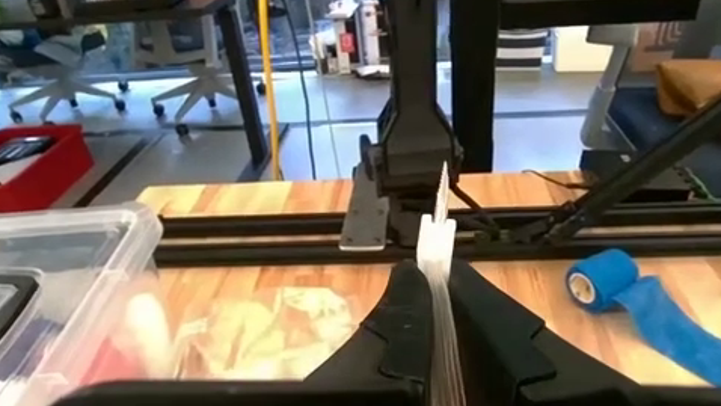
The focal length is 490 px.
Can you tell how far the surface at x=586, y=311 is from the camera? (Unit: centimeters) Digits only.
46.3
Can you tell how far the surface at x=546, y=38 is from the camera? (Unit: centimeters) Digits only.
310.8
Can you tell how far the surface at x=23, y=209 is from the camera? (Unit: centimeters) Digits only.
206.4
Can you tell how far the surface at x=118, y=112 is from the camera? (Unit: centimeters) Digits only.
312.3
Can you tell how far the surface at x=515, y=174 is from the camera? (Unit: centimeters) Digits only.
66.9
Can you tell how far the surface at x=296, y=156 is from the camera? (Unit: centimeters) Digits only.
248.8
